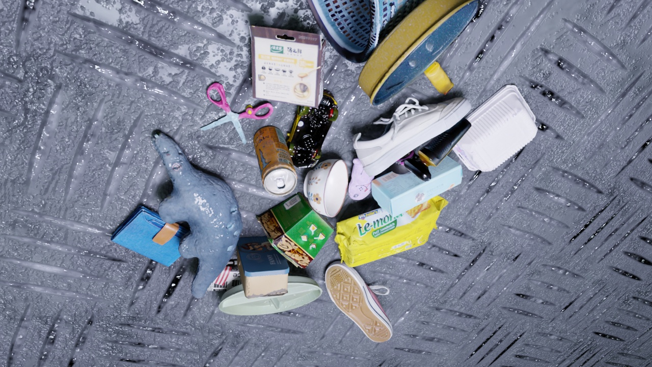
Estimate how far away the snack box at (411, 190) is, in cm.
95.1
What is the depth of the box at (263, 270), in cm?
92.7
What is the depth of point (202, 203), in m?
0.833
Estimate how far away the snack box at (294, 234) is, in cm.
95.1
